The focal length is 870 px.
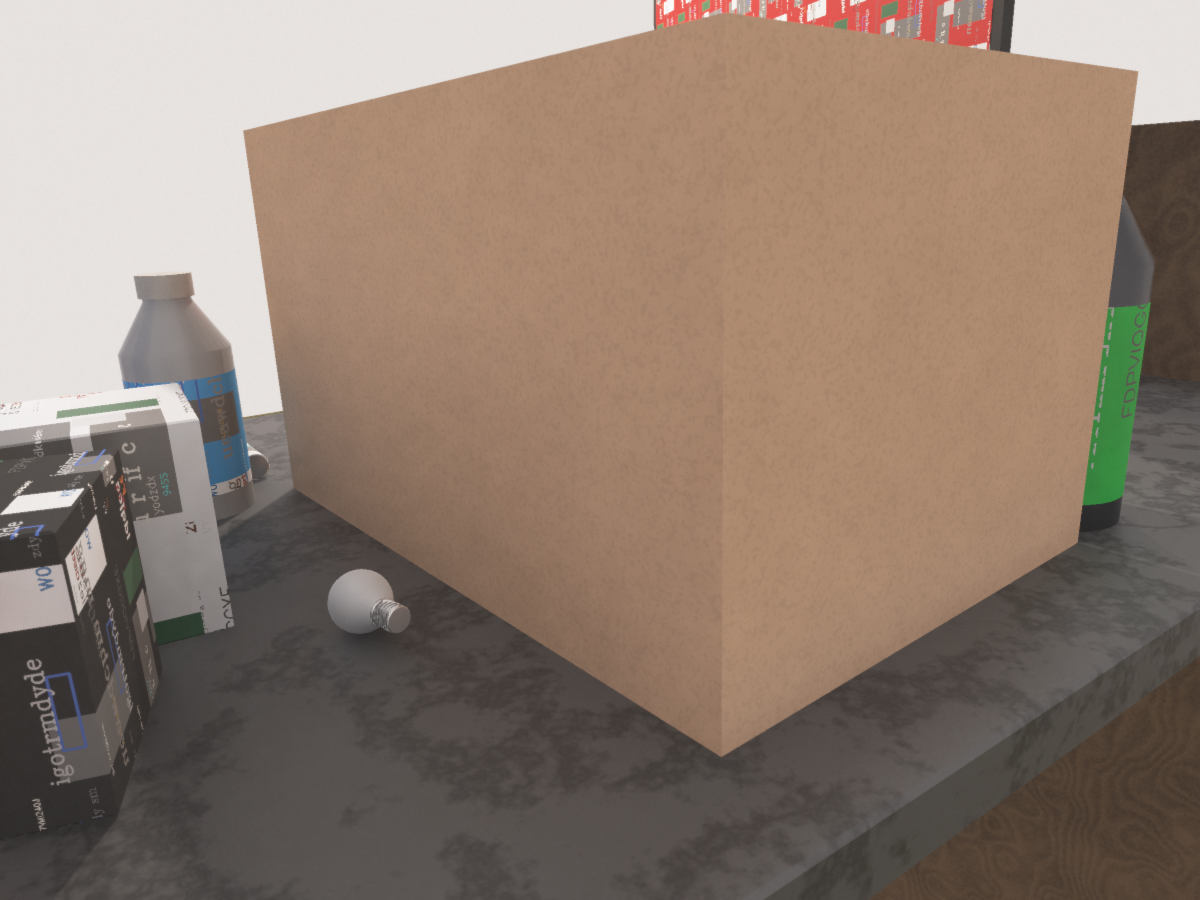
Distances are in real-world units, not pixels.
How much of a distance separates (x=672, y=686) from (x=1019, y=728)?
11.9cm

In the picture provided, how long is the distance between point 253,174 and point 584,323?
0.315m

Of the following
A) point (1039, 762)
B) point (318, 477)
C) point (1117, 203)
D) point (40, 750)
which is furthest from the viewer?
point (318, 477)

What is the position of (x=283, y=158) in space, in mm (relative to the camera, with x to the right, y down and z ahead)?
(-170, -157, 466)

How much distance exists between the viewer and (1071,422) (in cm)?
40.4

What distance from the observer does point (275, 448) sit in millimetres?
661

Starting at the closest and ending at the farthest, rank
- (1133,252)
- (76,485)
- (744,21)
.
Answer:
(744,21) → (76,485) → (1133,252)

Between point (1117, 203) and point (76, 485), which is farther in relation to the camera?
point (1117, 203)

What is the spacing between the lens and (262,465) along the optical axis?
23.07 inches

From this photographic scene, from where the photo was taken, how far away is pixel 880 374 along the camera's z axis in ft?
0.972

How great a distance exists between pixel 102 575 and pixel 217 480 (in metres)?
0.239

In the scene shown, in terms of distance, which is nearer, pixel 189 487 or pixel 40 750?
pixel 40 750

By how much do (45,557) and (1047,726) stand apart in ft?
1.069

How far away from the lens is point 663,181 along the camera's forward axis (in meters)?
0.249

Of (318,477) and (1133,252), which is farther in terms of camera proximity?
(318,477)

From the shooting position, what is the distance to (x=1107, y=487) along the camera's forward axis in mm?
446

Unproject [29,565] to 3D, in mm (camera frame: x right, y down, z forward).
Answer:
(-157, 32, 239)

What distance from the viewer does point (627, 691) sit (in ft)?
1.037

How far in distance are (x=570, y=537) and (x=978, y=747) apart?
0.508ft

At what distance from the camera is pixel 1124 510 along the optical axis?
0.478 meters

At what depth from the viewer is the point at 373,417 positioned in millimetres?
444

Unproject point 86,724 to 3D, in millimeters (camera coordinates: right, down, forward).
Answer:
(-151, 81, 255)

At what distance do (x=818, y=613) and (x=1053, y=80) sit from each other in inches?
8.76
